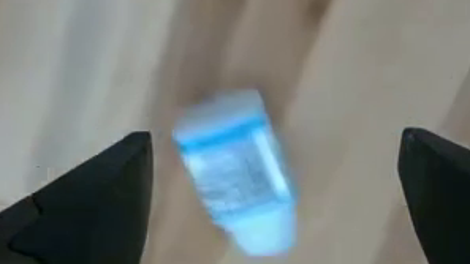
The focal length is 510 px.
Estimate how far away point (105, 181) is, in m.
0.079
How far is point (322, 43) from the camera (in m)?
0.287
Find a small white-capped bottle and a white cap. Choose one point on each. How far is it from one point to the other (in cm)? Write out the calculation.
Small white-capped bottle: pixel (230, 149), depth ≈ 26.4 cm
White cap: pixel (261, 233), depth ≈ 28.0 cm
Offset across the image ≈ 5.2 cm
Depth offset = 28.0 - 26.4 = 1.6 cm
Total distance = √(offset across the image² + depth offset²) = √(5.2² + 1.6²) = 5.4 cm
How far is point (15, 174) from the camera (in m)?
0.314
